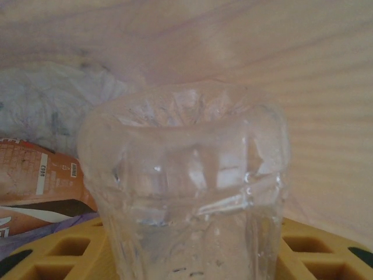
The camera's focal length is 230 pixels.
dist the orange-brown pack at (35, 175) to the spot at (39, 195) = 0.012 meters
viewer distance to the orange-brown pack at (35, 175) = 0.128 meters
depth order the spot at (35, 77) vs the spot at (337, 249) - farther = the spot at (35, 77)
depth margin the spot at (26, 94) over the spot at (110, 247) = 0.091 meters
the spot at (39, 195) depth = 0.128 meters
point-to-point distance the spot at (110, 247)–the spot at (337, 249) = 0.065 meters
